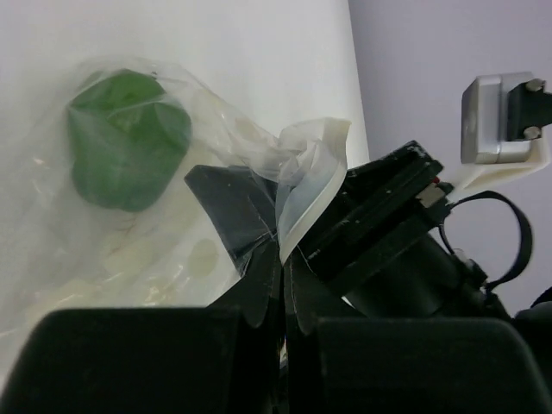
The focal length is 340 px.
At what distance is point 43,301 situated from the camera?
223 millimetres

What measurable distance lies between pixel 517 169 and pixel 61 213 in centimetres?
27.4

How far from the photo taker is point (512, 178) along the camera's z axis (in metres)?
0.152

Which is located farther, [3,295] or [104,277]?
[104,277]

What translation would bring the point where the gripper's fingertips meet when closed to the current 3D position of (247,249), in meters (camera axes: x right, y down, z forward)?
(-0.017, 0.001, 0.016)

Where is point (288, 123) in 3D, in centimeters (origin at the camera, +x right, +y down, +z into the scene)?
(1.0, -10.7, 43.0)

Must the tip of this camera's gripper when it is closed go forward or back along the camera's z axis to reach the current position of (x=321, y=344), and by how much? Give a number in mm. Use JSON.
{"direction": "back", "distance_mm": 117}

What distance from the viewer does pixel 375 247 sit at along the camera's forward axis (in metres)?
0.143

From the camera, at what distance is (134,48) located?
281 millimetres

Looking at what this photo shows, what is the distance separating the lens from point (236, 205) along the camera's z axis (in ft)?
0.568

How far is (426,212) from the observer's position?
137mm

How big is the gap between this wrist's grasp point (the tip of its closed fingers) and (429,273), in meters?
0.073

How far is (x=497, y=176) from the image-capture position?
153mm

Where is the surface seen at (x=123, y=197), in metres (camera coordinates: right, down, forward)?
(-0.122, -0.008, 0.261)

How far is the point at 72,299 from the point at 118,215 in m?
0.068

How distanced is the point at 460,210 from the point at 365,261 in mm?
489

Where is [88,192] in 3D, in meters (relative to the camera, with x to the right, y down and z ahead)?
(-0.142, -0.011, 0.247)

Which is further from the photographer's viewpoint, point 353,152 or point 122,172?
point 353,152

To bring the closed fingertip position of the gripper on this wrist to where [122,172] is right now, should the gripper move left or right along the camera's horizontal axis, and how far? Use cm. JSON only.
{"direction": "left", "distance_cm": 12.2}

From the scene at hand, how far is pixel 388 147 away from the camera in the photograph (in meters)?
0.611

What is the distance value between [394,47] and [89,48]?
0.497 m

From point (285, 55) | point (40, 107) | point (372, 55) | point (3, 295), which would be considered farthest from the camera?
point (372, 55)

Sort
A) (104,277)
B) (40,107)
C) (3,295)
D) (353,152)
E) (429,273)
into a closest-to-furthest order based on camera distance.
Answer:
1. (429,273)
2. (3,295)
3. (40,107)
4. (104,277)
5. (353,152)

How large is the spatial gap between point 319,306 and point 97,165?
9.02 inches

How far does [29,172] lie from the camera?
221mm

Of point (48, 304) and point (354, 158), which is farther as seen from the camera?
point (354, 158)

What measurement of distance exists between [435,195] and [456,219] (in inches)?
19.08
